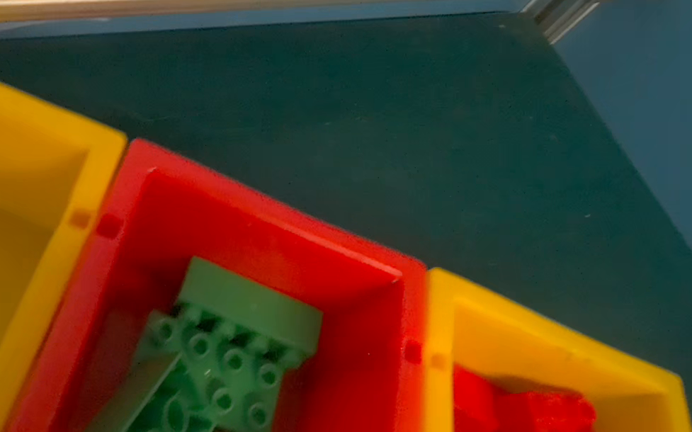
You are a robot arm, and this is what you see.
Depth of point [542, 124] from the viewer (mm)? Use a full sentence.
The distance between the camera and point [542, 124] comes out to 424 millimetres.
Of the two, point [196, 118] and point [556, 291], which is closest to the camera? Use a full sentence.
Of point [196, 118] and point [556, 291], nearest the camera position is point [196, 118].
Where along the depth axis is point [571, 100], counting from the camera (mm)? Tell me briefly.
The camera sees point [571, 100] at a depth of 460 millimetres.
